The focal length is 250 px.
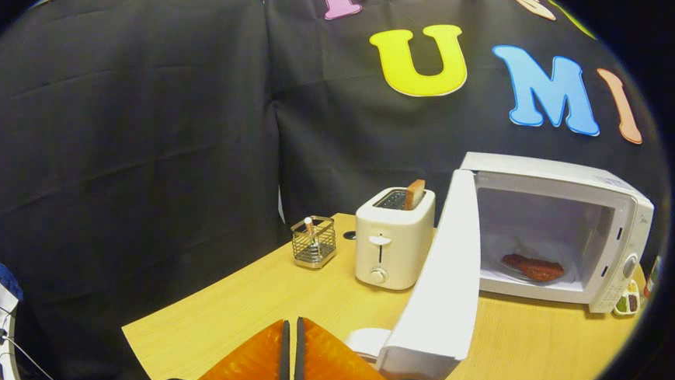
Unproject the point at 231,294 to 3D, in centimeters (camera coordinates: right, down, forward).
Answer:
(-21.4, 24.1, 44.5)

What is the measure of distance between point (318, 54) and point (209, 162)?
0.629m

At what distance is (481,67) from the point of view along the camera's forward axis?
0.601m

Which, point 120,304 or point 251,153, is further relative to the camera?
point 251,153

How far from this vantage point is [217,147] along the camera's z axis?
0.791 meters

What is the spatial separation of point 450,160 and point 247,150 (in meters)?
0.695

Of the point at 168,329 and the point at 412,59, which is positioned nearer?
the point at 168,329

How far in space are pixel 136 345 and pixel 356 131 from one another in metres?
0.920

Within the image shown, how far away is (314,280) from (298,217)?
58.7cm

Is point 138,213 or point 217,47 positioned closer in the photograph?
point 138,213

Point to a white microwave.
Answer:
(558, 231)

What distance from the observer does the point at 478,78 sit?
2.035 ft

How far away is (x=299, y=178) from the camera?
100.7 cm

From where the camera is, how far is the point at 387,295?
41.6 centimetres

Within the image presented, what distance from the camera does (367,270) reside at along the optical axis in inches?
17.39

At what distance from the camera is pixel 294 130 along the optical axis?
96.4cm

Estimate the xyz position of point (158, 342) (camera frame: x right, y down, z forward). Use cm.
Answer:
(-29.7, 29.0, 27.4)

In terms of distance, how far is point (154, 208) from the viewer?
0.627 m
